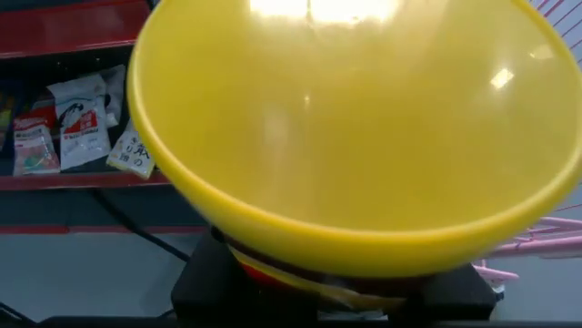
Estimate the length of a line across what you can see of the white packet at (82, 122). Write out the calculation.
Actual size: about 20.8 cm
Edge pixels: (75, 79), (89, 160)
Size in pixels = sqrt((89 - 75)^2 + (160 - 79)^2) = 82 px
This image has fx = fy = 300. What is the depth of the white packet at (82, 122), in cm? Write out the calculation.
Distance from the camera = focal length * actual size / size in pixels = 300 * 20.8 / 82 = 76.1 cm
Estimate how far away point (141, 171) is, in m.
0.656
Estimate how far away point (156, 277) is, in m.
1.082
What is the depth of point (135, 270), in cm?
110.5
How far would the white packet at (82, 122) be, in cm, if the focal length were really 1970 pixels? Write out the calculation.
Distance from the camera = focal length * actual size / size in pixels = 1970 * 20.8 / 82 = 499.7 cm
